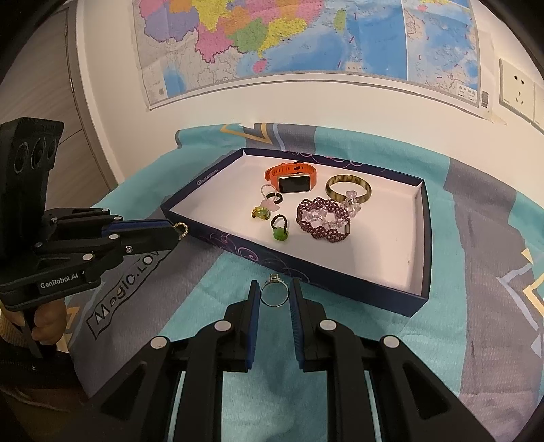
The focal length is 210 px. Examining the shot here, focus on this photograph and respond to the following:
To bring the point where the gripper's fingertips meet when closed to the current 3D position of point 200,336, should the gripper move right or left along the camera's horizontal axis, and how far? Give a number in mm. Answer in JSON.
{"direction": "left", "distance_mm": 29}

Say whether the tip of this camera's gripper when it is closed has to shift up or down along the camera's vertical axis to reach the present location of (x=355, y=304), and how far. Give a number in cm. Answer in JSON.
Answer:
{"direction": "down", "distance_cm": 2.0}

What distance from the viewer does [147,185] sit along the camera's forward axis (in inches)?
14.50

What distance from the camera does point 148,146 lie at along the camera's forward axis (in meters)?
0.717

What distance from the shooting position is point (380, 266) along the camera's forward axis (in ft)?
0.575

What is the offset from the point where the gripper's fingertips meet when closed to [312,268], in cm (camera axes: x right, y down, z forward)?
(2.9, -1.1, 2.5)

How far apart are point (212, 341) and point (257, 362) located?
0.270ft

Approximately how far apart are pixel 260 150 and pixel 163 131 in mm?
513

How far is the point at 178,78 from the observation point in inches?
16.34

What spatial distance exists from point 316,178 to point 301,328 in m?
0.233

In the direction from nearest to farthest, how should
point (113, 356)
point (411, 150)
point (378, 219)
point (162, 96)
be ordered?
point (113, 356) < point (378, 219) < point (411, 150) < point (162, 96)

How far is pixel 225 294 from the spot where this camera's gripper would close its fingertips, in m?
0.066

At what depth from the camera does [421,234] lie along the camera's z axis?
0.180 meters

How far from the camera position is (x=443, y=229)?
19.1 centimetres

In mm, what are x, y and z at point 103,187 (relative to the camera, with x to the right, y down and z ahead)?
(-1137, -318, 1022)

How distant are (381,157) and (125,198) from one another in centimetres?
49.5

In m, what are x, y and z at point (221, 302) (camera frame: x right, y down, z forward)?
(-0.045, 0.059, 0.172)

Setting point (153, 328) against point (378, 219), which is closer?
point (153, 328)

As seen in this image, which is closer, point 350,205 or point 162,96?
point 350,205

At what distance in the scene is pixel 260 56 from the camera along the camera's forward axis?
0.981ft

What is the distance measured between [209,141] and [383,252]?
0.485 m

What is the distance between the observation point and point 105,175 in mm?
1012

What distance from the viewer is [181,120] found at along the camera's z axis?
1.728ft

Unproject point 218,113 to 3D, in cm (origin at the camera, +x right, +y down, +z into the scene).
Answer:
(-13.9, -30.8, 44.9)

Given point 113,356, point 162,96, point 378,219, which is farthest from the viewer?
point 162,96

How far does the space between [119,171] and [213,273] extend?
55.24 inches

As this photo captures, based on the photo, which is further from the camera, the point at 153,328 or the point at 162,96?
the point at 162,96
